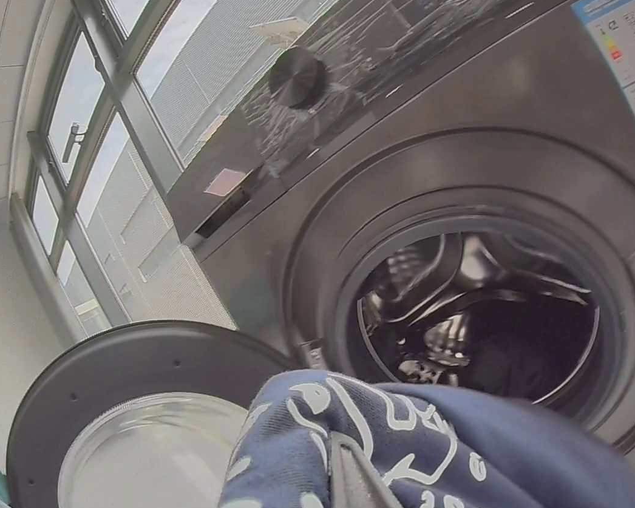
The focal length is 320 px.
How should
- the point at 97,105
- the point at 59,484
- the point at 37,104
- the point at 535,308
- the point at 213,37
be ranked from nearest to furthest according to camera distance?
the point at 59,484 < the point at 535,308 < the point at 213,37 < the point at 97,105 < the point at 37,104

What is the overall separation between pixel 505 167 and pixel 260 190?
0.249 m

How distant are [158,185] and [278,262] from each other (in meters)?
1.303

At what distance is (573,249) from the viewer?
22.2 cm

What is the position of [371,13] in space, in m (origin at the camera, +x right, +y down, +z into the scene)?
(0.047, -0.209, 0.234)

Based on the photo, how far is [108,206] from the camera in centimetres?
200.3

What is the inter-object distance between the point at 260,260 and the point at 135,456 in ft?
0.903

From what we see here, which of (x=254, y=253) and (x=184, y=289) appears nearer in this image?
(x=254, y=253)

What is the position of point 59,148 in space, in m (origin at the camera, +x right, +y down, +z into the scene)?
(-2.168, -0.919, 2.132)

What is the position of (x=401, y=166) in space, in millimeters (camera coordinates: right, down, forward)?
(76, -79, 277)

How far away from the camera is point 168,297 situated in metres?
1.941

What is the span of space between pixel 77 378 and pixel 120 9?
2158 millimetres

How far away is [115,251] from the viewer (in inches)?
84.26

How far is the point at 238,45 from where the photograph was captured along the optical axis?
3.842 feet

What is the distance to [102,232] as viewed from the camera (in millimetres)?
2169

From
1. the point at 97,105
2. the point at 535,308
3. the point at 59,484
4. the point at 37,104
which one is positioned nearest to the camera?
the point at 59,484

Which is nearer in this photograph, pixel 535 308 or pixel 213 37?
pixel 535 308

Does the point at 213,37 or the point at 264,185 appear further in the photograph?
the point at 213,37

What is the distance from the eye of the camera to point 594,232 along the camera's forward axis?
21.2 cm

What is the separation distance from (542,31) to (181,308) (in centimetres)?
207.3

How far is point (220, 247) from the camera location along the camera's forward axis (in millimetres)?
424

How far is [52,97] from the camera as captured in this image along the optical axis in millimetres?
1945

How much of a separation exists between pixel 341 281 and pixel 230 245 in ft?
0.528
